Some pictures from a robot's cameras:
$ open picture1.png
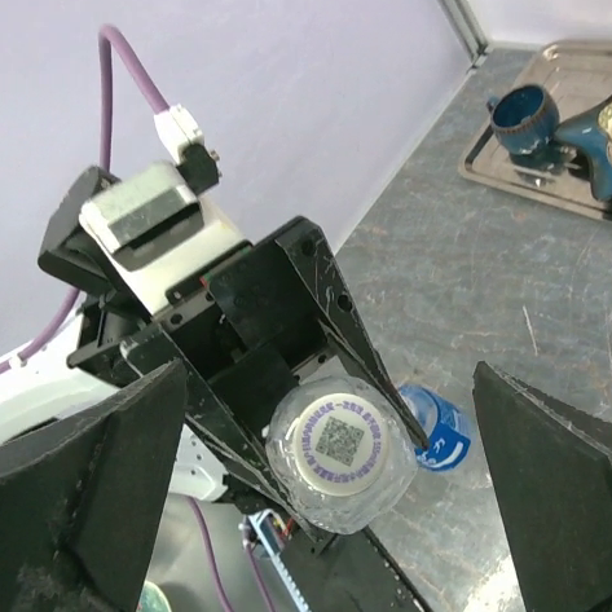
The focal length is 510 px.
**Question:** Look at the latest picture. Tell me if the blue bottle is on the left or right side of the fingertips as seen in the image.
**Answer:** right

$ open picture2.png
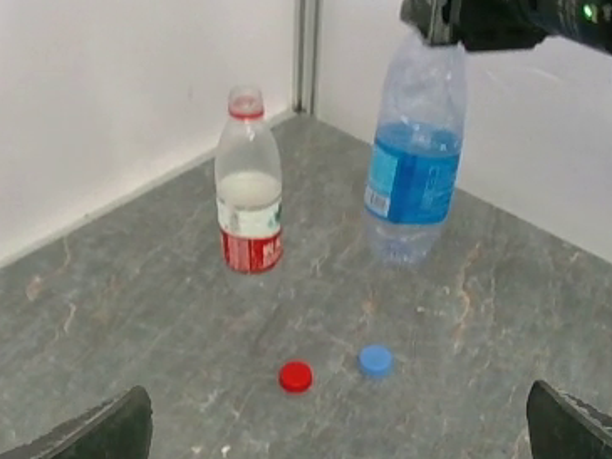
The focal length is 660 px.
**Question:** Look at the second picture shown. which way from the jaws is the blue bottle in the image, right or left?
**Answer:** right

